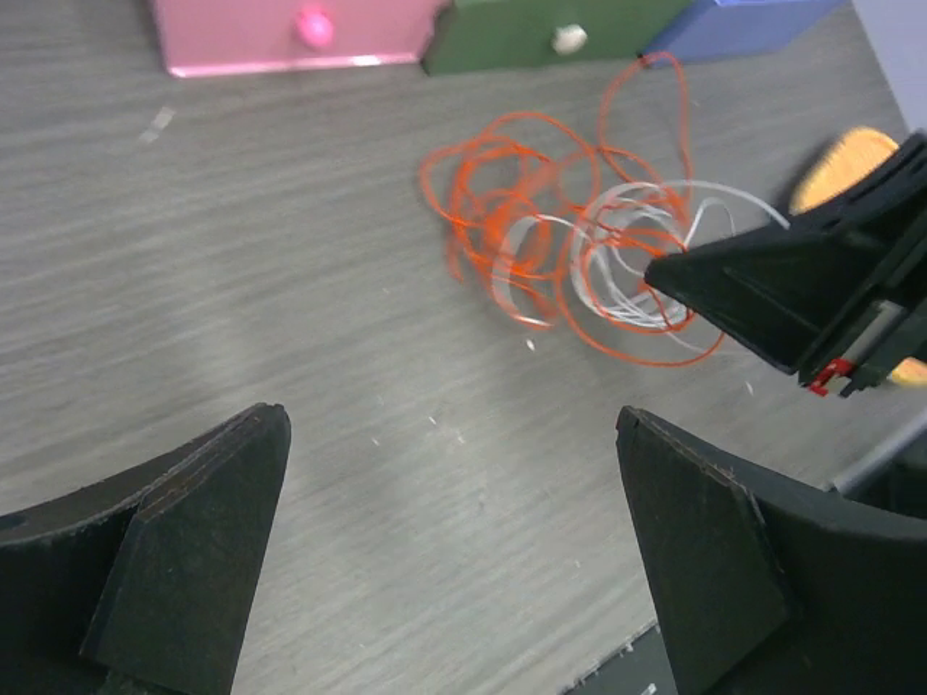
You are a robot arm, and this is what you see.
Query: If this image were projected onto a see-through screen, is the blue box at (716, 29) on the left or right for viewers on the projector's side?
Result: Right
Query: Hit the pink box at (210, 36) sideways toward the farthest side edge of the frame. Which way is that, right or left?
Result: Right
